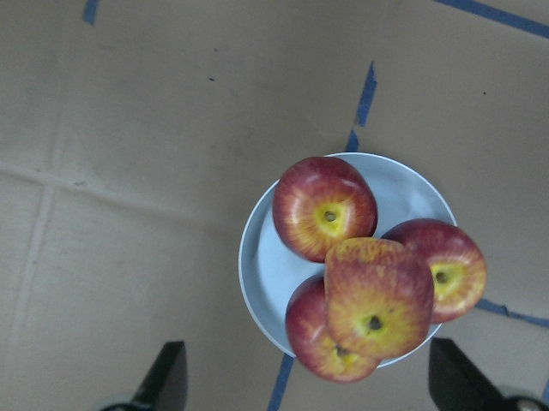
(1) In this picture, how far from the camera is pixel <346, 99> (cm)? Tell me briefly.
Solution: Pixel <346, 99> is at a depth of 33.0 cm.
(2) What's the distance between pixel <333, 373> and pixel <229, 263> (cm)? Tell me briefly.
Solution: Measured point to point, pixel <333, 373> and pixel <229, 263> are 12.2 cm apart.
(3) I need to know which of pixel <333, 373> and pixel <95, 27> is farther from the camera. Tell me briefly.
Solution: Of pixel <333, 373> and pixel <95, 27>, the one with the larger depth is pixel <95, 27>.
